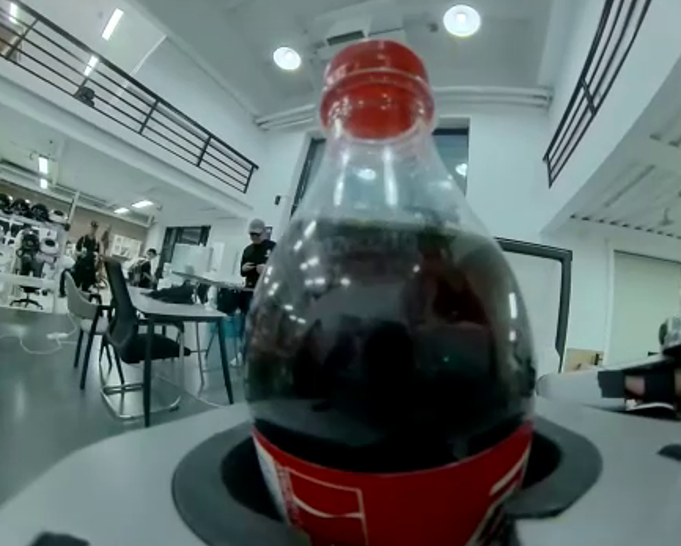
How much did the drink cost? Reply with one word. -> Unknown
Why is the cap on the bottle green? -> The cap on the bottle is actually red, not green.
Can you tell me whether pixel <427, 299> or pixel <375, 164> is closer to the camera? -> Pixel <427, 299> is closer to the camera.
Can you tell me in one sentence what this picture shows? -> A bottle of dark liquid stands close to the camera in a dark round holder on a pale surface, with chairs, tables and a few people in a large bright room with upper-level railings behind it.
